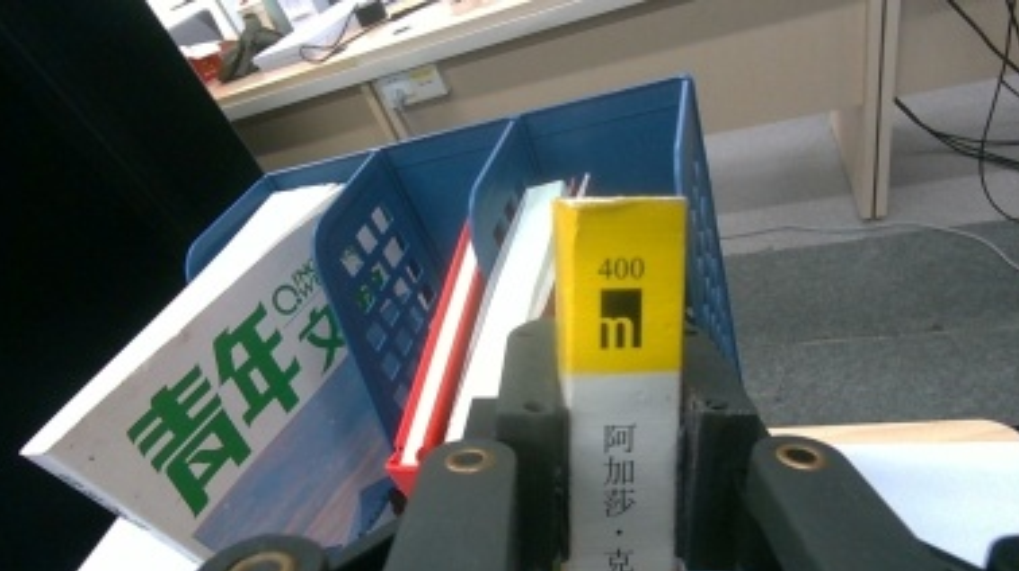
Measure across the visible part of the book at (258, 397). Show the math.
True size: about 14.6 cm
Opposite edges: (168, 308), (360, 498)
Size in pixels = sqrt((360 - 168)^2 + (498 - 308)^2) = 270 px
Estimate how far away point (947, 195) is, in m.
1.532
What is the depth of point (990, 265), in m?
1.325
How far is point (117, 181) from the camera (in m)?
1.340
